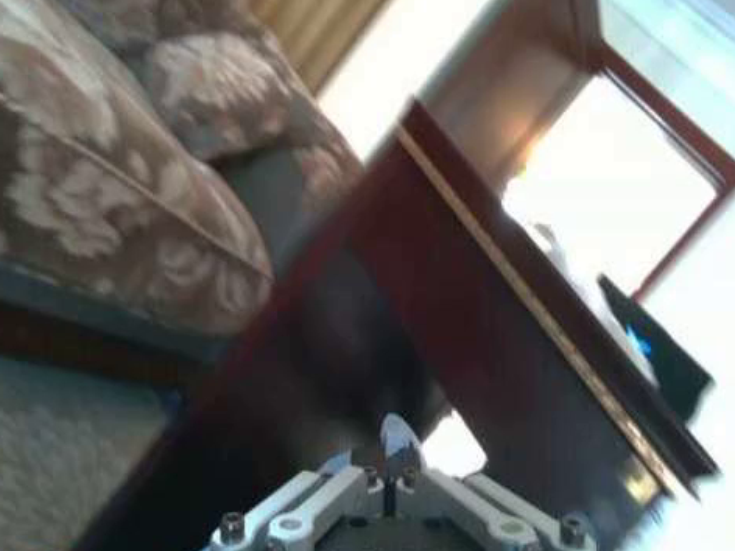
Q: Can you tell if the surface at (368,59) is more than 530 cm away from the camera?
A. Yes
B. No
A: B. No
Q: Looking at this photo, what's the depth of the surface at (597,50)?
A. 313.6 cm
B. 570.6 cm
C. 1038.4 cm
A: A. 313.6 cm
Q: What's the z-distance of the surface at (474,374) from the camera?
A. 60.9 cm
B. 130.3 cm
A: A. 60.9 cm
